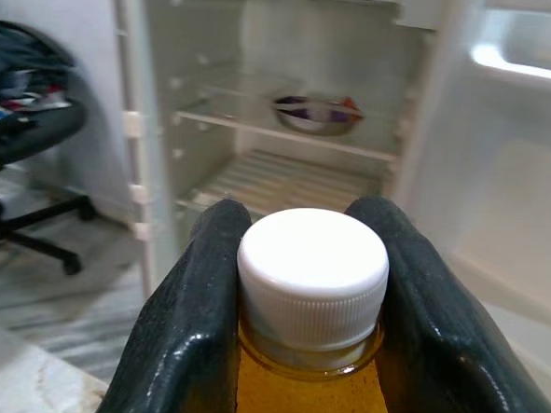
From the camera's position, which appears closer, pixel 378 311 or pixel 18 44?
pixel 378 311

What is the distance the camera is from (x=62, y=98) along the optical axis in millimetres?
1068

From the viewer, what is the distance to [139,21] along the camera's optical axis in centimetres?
51.5

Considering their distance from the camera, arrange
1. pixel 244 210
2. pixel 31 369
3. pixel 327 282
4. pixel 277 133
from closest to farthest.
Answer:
pixel 327 282 < pixel 244 210 < pixel 277 133 < pixel 31 369

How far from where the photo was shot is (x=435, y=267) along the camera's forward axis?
0.216ft

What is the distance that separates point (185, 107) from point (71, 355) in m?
0.689

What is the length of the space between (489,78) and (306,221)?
29.2cm

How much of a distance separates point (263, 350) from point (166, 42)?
0.602 m

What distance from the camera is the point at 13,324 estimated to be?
3.247 feet

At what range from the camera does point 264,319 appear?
0.064 meters

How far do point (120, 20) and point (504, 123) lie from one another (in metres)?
0.482

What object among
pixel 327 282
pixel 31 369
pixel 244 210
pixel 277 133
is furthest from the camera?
pixel 31 369

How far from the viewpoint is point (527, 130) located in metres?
0.301

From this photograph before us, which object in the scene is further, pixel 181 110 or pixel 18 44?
pixel 18 44

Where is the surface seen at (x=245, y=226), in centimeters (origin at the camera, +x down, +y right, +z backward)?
(0.4, -0.6, -7.9)

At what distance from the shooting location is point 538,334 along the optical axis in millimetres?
324

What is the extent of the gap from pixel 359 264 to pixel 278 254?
0.045ft

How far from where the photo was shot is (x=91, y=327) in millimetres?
1000

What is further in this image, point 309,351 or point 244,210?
point 244,210

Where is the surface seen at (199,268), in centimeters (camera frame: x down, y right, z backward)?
(1.1, -1.3, -6.6)

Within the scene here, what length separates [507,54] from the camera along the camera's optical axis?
268 millimetres

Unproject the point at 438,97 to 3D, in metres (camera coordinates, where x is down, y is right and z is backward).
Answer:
(-0.104, 0.155, -0.355)

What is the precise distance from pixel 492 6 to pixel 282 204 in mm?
498
